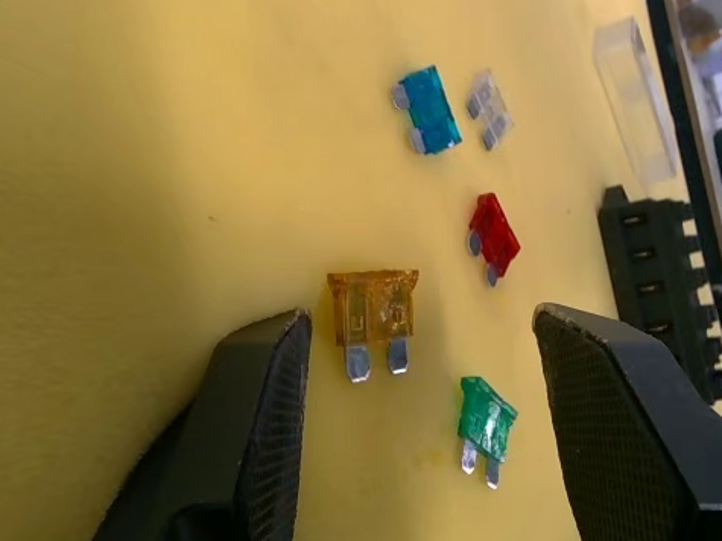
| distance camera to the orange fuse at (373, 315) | 10.5 centimeters. |
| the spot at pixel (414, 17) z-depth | 15.0 centimeters. |
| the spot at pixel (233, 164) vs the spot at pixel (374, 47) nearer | The spot at pixel (233, 164). |
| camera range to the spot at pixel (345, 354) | 10.1 centimeters. |
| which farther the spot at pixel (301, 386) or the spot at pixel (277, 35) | The spot at pixel (277, 35). |
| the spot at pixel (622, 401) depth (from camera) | 6.7 centimeters. |
